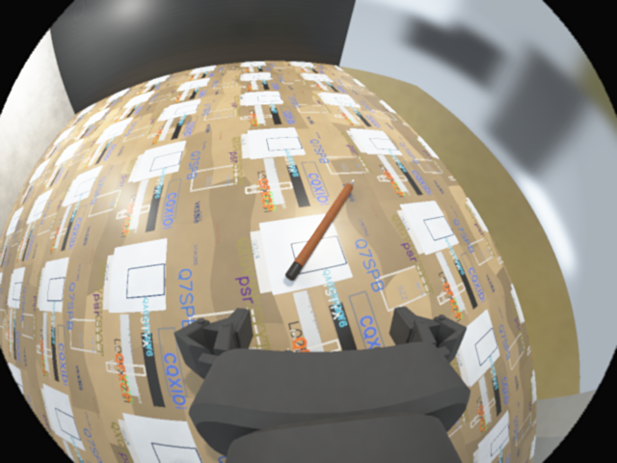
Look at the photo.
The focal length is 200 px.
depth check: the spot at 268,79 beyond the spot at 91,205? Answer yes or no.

yes

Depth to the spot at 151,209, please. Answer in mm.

about 172 millimetres

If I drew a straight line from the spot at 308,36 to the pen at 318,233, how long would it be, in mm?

about 693 millimetres

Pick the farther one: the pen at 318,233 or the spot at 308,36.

the spot at 308,36

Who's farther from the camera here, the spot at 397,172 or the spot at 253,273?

the spot at 397,172

